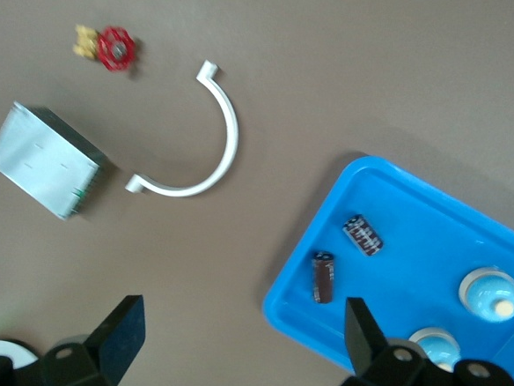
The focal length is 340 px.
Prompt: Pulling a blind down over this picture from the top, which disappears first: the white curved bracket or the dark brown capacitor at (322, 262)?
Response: the white curved bracket

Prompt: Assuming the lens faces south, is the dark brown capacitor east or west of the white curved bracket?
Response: west

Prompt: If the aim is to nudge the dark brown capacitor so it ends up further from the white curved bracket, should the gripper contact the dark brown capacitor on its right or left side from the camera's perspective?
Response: left

